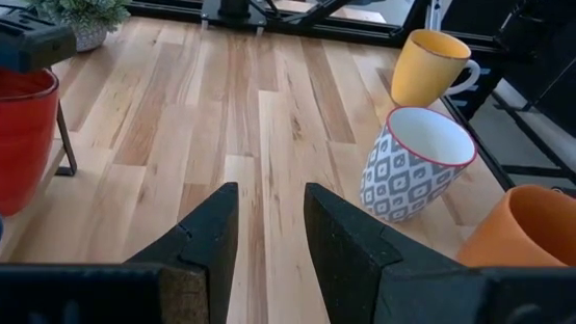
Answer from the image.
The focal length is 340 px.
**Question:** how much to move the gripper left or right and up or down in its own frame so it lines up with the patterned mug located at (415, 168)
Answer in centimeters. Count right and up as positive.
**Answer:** 14.3, -7.3

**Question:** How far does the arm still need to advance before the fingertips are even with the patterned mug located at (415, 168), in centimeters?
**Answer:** 18.0

